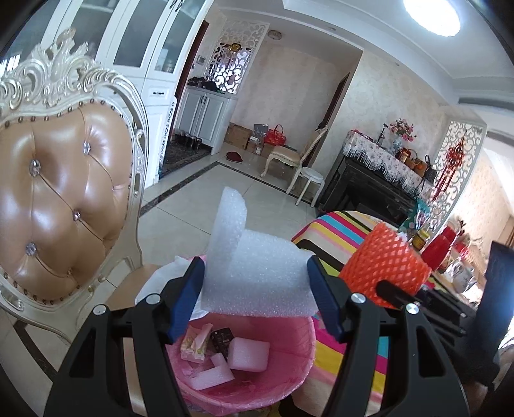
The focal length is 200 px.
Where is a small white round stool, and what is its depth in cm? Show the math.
Position in the image: (307, 173)
Endpoints: (296, 205), (314, 170)
Size in the image = sqrt((314 - 296)^2 + (205 - 170)^2) = 39 px
True size ≈ 52.4 cm
Distance = focal length * true size / size in the image = 200 * 52.4 / 39 = 268.7 cm
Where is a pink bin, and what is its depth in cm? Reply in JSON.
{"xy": [291, 337], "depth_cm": 26.9}
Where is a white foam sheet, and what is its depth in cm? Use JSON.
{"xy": [259, 275], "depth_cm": 9.9}
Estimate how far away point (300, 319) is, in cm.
27.4
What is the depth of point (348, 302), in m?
0.070
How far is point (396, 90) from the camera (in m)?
1.914
